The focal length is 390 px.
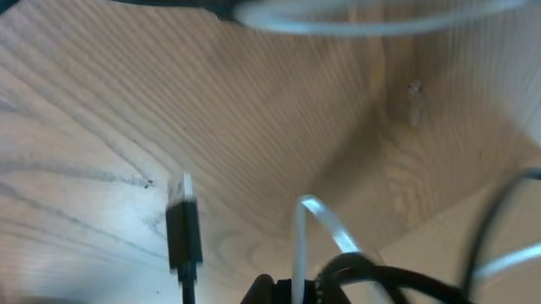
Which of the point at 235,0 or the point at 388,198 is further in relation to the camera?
the point at 388,198

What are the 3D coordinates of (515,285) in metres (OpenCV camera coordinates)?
(0.459, 0.251, 0.686)

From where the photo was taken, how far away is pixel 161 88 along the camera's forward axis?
23.0cm

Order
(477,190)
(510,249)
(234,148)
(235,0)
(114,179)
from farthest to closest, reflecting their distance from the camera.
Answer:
(477,190) > (510,249) > (234,148) > (114,179) > (235,0)

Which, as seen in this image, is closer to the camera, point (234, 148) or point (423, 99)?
point (234, 148)

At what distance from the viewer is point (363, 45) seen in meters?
0.27

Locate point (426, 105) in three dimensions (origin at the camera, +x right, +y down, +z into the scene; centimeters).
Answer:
(15.9, -4.7, 38.5)

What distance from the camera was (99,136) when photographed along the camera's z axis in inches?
9.43

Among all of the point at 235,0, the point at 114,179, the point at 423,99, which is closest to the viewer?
the point at 235,0

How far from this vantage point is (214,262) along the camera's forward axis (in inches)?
18.65

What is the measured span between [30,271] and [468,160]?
57.6cm

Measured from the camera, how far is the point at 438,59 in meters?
0.33

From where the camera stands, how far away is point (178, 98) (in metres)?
0.24

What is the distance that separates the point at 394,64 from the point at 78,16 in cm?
22.4

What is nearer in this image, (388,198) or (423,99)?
(423,99)

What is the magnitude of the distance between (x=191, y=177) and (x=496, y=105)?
1.252ft

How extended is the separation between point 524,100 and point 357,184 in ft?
0.83

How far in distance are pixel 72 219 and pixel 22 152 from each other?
3.31 inches

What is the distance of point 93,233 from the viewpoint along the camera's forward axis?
316 mm

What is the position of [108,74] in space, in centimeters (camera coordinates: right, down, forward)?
(-8.4, -4.0, 20.8)

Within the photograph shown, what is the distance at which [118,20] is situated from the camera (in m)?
0.19

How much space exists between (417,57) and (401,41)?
3.4 centimetres

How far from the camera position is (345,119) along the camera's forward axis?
34.0cm
